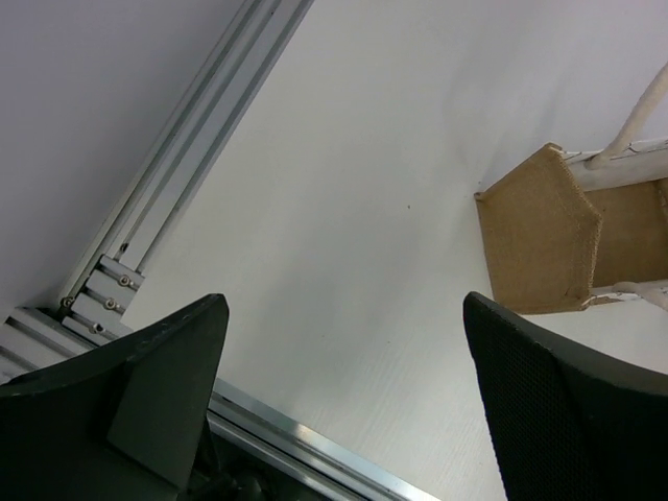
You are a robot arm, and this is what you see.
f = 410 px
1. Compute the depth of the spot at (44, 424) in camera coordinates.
Its depth is about 2.4 inches.
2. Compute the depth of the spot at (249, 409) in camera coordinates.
Its depth is about 17.0 inches.
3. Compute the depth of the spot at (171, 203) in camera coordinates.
Its depth is about 18.3 inches.
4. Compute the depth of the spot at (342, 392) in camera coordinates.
Its depth is about 16.9 inches.
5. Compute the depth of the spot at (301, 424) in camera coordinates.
Its depth is about 16.7 inches.
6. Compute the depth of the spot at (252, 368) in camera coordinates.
Its depth is about 17.0 inches.
